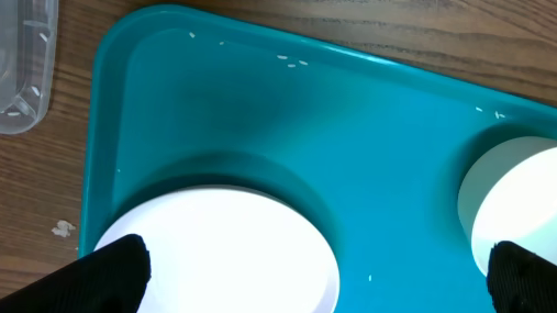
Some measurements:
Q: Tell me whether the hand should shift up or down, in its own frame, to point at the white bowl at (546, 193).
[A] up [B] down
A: [B]
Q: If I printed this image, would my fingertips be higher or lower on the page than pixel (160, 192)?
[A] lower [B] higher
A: [A]
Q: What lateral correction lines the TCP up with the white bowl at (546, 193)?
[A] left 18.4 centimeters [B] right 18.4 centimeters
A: [B]
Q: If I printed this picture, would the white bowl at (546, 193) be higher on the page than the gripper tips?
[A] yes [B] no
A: [A]
